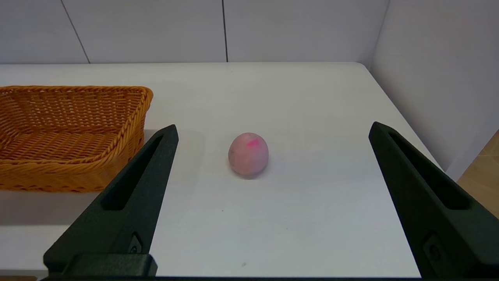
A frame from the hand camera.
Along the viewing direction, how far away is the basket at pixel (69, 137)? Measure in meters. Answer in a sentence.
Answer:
The range from the camera to the basket at pixel (69, 137) is 0.428 m.
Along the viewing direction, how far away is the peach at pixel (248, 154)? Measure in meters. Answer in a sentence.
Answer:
From the lens, the peach at pixel (248, 154) is about 0.326 m away.
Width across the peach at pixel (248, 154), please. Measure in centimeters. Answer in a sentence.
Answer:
The width across the peach at pixel (248, 154) works out to 5.7 cm.
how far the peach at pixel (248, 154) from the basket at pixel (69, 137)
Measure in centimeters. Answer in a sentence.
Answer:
From the peach at pixel (248, 154) to the basket at pixel (69, 137) it is 32.4 cm.
